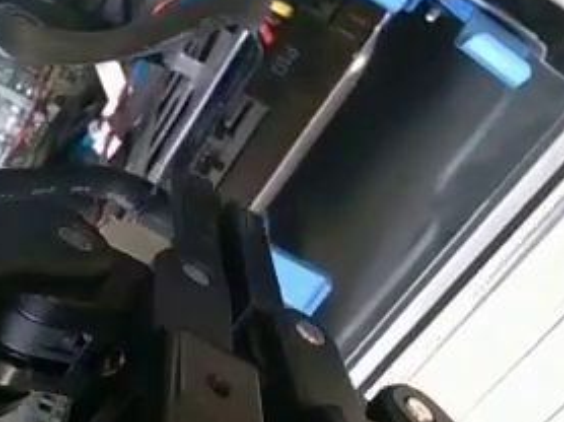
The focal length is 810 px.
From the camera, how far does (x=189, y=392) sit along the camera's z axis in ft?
0.29

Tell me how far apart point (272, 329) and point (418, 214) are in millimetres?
116

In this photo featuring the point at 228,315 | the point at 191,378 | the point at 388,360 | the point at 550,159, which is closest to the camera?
the point at 191,378

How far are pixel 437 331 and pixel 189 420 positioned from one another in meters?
0.34

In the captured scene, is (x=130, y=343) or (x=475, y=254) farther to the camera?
(x=475, y=254)

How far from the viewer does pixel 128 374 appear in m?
0.10

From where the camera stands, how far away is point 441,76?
0.26 metres

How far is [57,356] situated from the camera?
0.11m

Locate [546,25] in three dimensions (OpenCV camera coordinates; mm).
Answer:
(57, -40, 184)

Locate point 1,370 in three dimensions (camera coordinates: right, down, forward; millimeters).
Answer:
(-37, 21, 103)

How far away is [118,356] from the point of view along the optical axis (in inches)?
4.25

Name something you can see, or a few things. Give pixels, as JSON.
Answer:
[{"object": "black wire", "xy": [21, 7]}]

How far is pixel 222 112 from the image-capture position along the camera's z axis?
19.6 cm

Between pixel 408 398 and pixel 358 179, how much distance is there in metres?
0.14

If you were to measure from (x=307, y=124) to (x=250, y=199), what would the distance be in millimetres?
24

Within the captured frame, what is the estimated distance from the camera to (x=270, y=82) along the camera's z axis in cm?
19.2

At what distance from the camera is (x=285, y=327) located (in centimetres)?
12.4

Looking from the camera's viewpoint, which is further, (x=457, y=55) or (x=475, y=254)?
(x=457, y=55)
